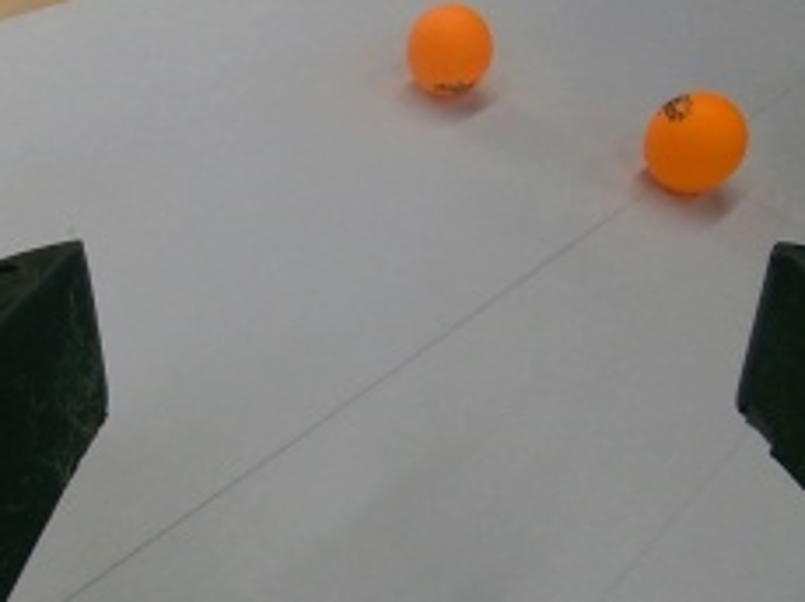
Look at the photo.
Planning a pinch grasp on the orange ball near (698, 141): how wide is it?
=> I'd say 3.8 cm.
